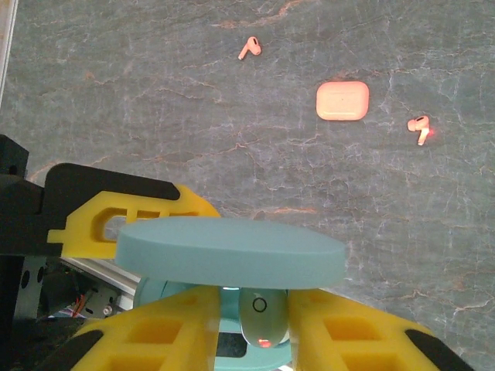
The real width of the closed salmon-pink case at 343,101 is roughly 6.1 cm.
The teal earbud at 263,315 sits 9.0 cm from the camera.
From the look of it, the closed salmon-pink case at 343,101 is 35.5 cm from the camera.
From the lens, the lid at 230,253 is about 6.4 cm away.
